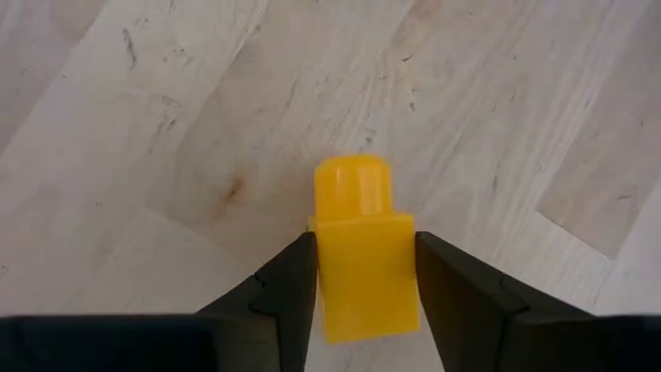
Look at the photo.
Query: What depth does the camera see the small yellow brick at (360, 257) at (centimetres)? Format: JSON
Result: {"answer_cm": 10.2}
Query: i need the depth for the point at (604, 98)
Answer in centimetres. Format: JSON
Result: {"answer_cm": 15.0}
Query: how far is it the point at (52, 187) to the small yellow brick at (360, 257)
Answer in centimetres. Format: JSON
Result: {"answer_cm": 10.9}
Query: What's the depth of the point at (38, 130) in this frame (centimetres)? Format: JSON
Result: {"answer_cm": 11.3}
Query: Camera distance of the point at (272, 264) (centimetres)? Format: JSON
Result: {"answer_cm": 7.9}
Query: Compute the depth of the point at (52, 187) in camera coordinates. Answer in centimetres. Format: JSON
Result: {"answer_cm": 11.4}
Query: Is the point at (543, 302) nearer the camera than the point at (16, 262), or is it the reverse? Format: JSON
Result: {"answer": "point at (543, 302)"}
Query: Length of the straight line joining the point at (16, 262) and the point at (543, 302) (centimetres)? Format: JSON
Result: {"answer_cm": 15.6}
